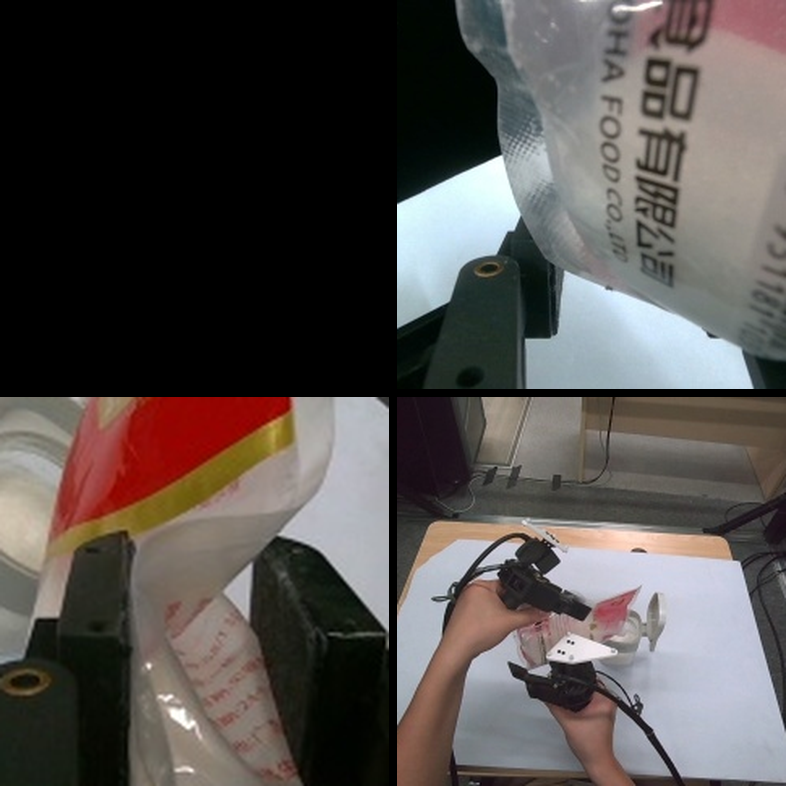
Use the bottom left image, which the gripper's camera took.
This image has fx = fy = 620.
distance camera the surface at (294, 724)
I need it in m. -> 0.089 m
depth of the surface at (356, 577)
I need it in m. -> 0.426 m
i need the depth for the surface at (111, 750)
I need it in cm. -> 8.3 cm
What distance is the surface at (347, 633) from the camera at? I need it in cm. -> 8.2 cm
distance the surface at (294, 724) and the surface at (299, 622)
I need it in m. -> 0.015 m
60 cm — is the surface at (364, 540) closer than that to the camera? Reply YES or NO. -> YES
